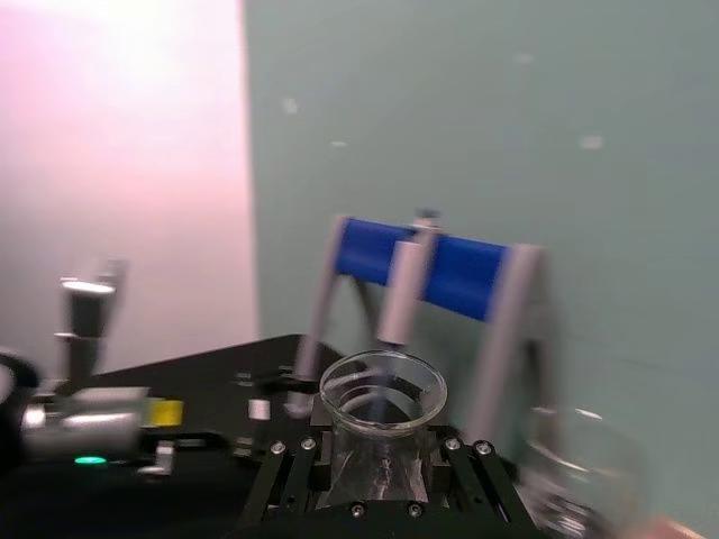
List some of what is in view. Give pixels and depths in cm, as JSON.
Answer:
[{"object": "flask", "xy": [383, 392], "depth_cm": 16.4}]

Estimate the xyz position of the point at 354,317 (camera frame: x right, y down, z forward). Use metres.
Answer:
(-0.004, 0.082, 0.763)

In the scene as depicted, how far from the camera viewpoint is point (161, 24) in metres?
0.909

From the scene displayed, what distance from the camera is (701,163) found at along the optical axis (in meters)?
0.328

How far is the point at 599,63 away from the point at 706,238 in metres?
0.171

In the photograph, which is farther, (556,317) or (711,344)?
(556,317)

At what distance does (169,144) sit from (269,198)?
245 mm

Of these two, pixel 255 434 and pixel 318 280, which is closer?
pixel 255 434

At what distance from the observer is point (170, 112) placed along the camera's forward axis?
0.956 metres

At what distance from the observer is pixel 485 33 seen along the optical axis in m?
0.472

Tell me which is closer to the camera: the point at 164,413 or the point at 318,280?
the point at 164,413

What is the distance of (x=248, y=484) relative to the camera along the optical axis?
464mm

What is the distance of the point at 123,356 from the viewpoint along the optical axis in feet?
3.356

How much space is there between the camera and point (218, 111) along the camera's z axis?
39.51 inches

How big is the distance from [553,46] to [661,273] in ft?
0.751

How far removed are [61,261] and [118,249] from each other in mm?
110

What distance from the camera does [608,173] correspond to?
1.262 feet

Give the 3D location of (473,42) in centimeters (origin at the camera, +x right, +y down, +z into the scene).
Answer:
(13.0, -25.3, 48.7)
